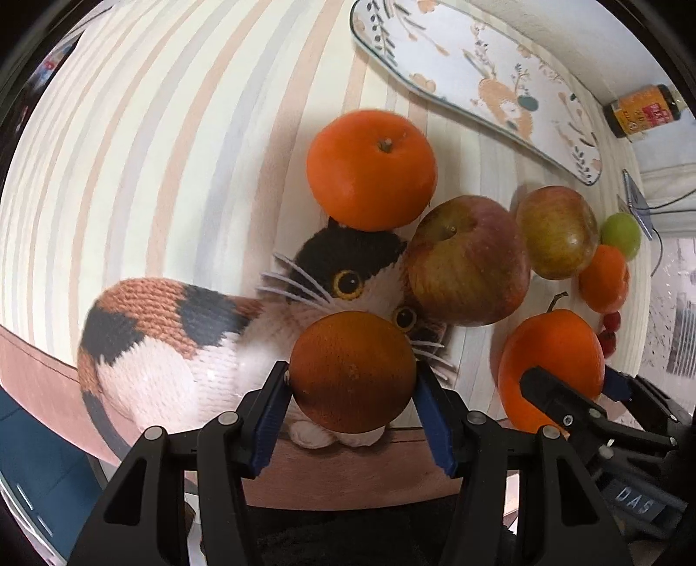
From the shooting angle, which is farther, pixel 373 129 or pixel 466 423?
pixel 373 129

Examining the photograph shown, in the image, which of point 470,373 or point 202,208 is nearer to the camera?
point 202,208

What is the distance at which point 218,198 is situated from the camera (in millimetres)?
129

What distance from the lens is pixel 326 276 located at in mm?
142

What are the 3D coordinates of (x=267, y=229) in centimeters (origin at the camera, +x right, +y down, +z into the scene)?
(-4.4, -3.5, 13.6)

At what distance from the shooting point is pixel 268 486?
0.478ft

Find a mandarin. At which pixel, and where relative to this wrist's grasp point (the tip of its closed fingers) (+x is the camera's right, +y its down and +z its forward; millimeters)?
(370, 168), offset (9, -86, -31)

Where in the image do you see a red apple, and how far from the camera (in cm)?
(470, 261), 10.2 cm

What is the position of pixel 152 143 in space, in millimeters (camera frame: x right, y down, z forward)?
(-128, -98, 116)

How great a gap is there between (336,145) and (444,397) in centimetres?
10.7

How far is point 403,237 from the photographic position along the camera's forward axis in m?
0.147

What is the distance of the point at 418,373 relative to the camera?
10.3 centimetres

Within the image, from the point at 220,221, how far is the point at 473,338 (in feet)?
0.562

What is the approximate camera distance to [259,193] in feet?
0.436

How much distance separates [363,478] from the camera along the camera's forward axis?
15.7 cm

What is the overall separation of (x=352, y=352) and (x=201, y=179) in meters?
0.126

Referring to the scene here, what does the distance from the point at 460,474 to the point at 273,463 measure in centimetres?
13.4

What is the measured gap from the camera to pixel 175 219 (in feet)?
0.410

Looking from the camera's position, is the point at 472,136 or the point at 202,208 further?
the point at 472,136
